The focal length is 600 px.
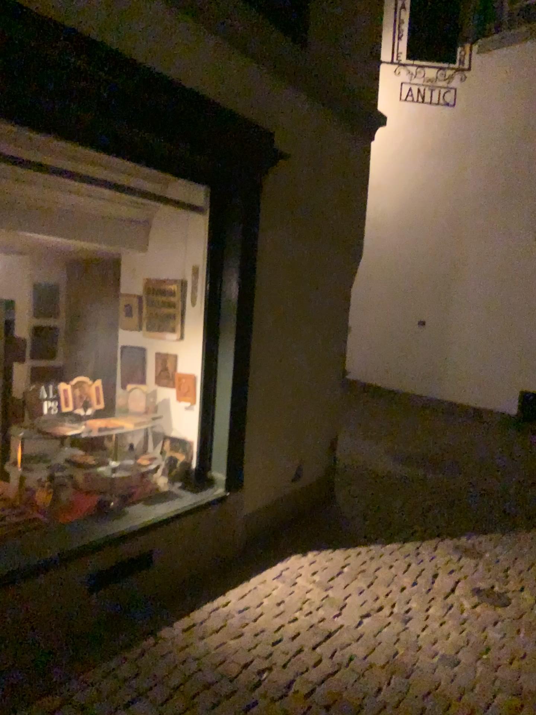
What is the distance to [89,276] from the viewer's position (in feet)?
15.6

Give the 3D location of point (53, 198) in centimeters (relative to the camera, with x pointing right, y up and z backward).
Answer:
(-103, 73, -287)

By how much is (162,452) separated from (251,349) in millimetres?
816

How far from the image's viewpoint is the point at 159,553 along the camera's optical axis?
3.01 m

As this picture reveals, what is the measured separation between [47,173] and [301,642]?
7.85 feet

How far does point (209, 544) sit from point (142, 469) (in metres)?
0.59

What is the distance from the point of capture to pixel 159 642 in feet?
8.41

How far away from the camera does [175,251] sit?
3580 mm

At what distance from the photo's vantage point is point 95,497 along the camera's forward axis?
3135 millimetres

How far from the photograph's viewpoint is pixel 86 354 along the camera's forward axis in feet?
15.1

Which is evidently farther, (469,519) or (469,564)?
(469,519)

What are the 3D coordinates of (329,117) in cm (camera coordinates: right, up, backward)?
(43, 159, -411)

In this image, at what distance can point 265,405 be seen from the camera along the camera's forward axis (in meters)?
3.78

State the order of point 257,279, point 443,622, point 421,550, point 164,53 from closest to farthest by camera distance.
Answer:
point 164,53, point 443,622, point 257,279, point 421,550

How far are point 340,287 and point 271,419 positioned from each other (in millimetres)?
1172

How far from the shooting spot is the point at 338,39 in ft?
13.1

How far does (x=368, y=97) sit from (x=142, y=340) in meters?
2.48

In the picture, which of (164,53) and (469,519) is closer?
(164,53)

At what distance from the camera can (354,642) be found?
9.01 ft

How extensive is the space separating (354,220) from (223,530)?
2.44m

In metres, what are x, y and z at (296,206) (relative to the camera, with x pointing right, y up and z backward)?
(0.19, 0.93, -3.89)

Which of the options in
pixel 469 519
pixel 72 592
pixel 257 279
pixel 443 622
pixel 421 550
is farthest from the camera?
pixel 469 519

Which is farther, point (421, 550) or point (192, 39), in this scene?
point (421, 550)
